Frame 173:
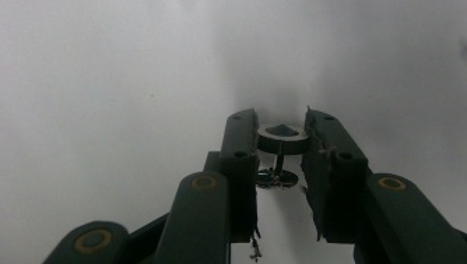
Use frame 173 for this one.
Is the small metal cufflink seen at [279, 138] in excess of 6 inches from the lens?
No.
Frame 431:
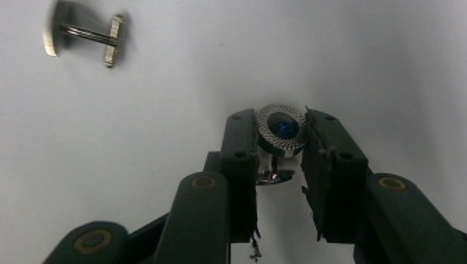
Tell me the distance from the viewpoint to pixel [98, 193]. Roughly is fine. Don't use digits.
Five inches.
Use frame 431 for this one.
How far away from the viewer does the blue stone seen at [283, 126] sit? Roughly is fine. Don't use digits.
Three inches.
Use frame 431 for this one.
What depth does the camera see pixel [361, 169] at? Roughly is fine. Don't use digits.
Three inches.
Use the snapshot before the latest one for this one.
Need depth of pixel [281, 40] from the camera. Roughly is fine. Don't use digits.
Four inches.
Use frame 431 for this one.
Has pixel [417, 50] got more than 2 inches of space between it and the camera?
Yes.
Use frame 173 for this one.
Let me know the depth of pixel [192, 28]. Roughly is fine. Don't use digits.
Four inches.
